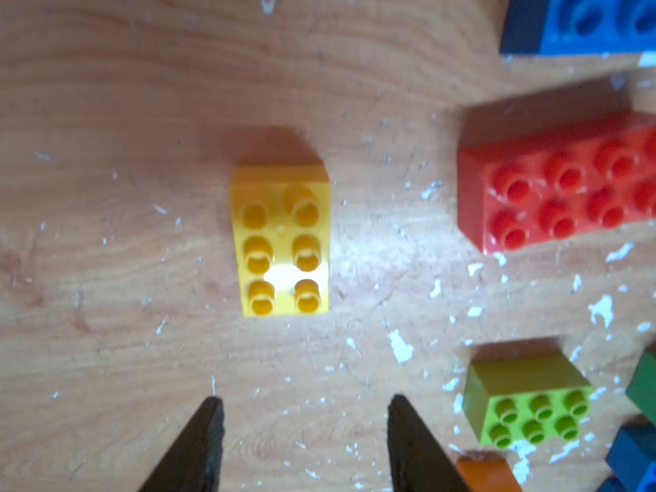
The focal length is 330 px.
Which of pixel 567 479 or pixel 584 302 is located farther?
pixel 567 479

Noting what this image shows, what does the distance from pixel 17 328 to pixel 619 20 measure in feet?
0.755

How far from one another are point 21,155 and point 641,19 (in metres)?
0.189

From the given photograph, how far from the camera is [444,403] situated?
18.7cm

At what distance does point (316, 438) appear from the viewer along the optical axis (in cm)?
18.7

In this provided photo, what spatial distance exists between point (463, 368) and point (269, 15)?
17.0cm

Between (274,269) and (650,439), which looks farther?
(650,439)

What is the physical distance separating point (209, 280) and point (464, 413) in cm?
15.0

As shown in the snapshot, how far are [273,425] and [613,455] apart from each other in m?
0.208

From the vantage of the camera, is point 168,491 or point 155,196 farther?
point 155,196

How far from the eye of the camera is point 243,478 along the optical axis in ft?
0.645

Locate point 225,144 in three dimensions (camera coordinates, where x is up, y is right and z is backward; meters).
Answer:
(0.033, -0.036, -0.110)

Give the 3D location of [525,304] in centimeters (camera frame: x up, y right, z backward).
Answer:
(-2.5, 9.1, -16.3)

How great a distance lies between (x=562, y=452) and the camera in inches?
8.70

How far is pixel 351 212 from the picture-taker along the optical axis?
0.128 meters

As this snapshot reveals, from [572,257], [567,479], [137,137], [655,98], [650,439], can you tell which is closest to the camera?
[137,137]

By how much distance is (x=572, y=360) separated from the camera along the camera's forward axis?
18.4cm

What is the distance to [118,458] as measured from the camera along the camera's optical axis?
0.577ft

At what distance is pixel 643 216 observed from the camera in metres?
0.124

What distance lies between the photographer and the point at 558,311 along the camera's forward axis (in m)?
0.168

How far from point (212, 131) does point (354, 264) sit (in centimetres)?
7.3

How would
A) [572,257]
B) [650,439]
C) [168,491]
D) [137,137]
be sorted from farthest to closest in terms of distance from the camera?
[650,439]
[572,257]
[137,137]
[168,491]

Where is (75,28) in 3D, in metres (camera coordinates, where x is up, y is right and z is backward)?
(0.060, -0.074, -0.088)
